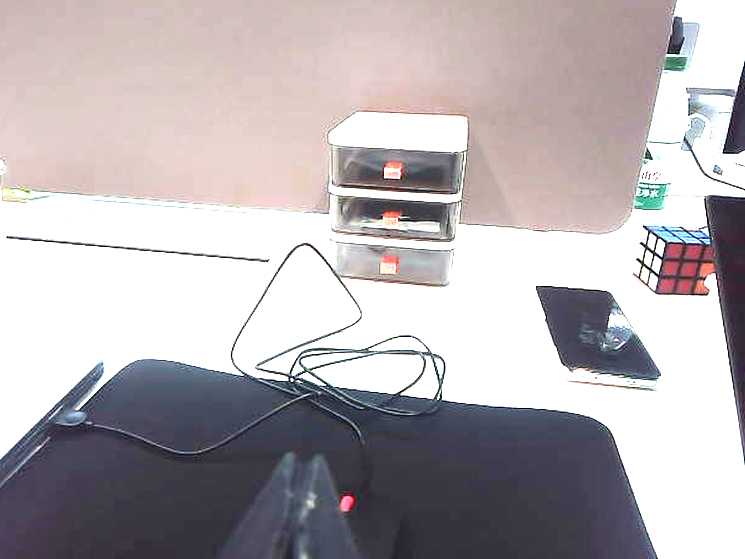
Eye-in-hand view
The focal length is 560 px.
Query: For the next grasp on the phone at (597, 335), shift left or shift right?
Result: Right.
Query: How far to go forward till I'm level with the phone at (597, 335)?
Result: Approximately 32.1 cm.
